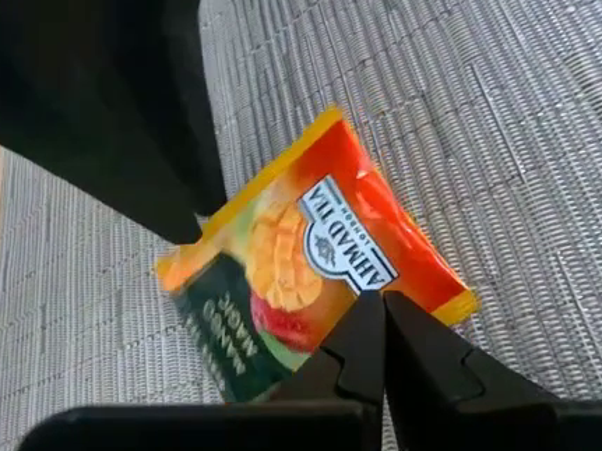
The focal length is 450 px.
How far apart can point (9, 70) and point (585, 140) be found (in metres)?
0.120

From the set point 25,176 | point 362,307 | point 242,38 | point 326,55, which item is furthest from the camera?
point 25,176

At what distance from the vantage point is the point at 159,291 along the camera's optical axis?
0.163 metres

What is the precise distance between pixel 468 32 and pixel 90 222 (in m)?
0.168

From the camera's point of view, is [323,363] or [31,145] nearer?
[323,363]

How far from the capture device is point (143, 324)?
16.3cm

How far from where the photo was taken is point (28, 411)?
19.6 cm

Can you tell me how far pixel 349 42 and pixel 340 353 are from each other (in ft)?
0.328

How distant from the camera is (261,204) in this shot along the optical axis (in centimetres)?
12.6

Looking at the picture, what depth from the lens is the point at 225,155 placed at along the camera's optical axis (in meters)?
0.160

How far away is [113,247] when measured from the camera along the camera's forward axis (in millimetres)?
187

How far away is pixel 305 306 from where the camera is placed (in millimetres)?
116

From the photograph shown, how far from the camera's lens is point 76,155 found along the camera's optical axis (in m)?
0.114

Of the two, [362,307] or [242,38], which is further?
[242,38]

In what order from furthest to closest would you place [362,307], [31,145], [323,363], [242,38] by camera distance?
1. [242,38]
2. [31,145]
3. [362,307]
4. [323,363]

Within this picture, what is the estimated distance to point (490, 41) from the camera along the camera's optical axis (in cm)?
10.7

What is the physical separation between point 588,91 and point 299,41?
0.091 m

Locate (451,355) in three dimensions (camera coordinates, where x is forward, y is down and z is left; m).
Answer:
(0.069, 0.020, -0.024)

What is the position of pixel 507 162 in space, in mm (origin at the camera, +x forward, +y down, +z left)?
(98, -14, -46)

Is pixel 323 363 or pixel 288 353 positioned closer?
pixel 323 363

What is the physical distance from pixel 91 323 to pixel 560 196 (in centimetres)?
17.1

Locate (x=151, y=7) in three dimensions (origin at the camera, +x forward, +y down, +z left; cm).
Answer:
(10.6, -4.9, 3.3)

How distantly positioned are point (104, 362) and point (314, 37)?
0.450 ft
